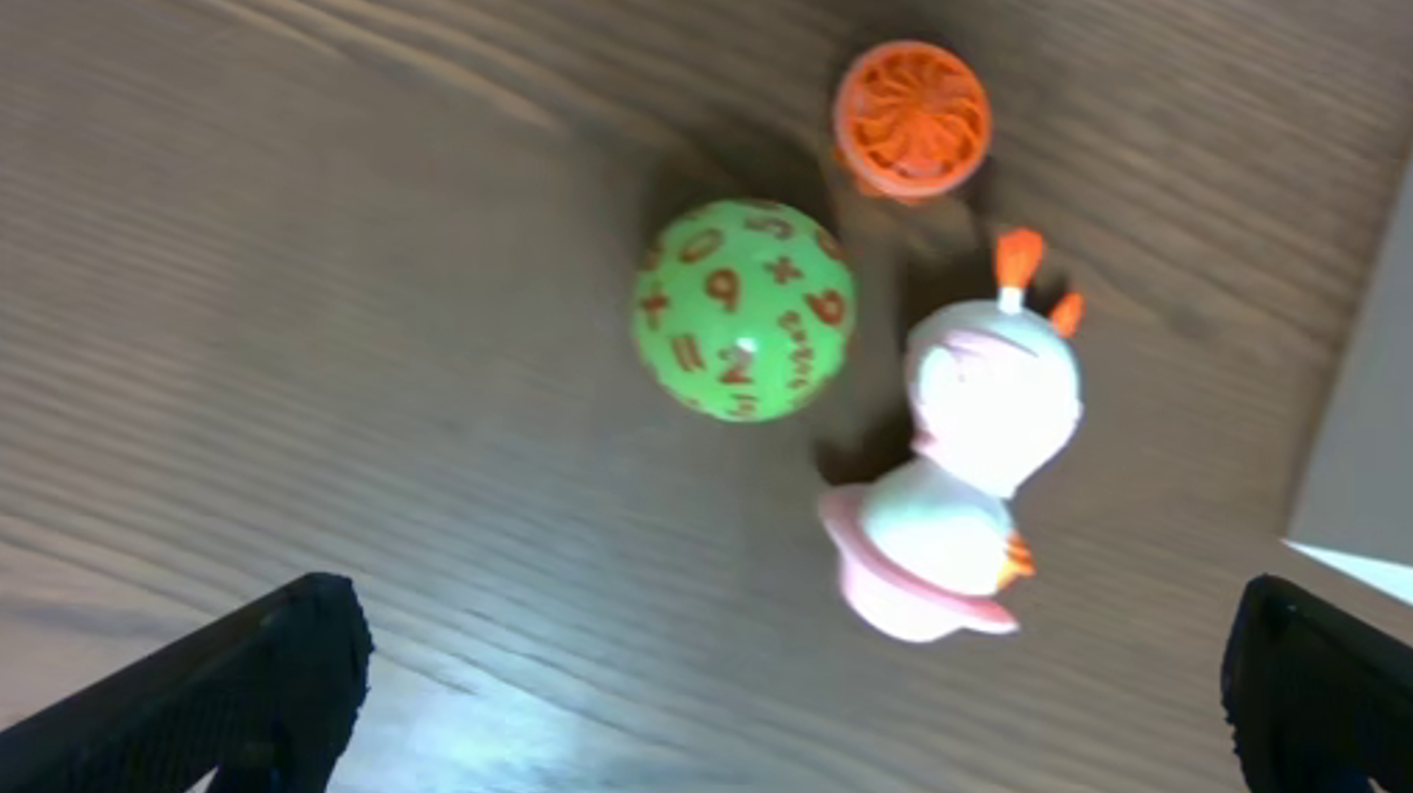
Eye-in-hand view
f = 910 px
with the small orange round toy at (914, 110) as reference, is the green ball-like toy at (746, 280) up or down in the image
Down.
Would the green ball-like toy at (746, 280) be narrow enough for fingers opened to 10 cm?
Yes.
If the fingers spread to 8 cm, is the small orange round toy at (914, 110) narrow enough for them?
Yes.
